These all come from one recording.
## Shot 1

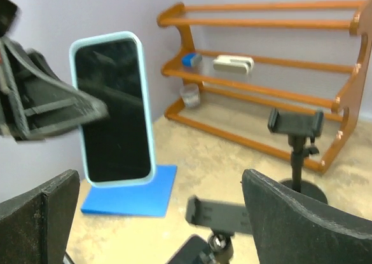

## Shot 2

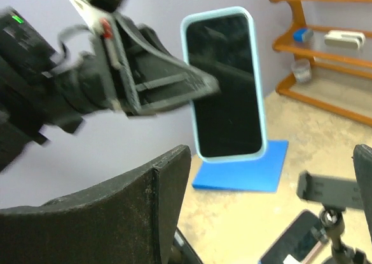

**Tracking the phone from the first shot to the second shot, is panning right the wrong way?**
No

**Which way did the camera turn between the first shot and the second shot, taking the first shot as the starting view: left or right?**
Left

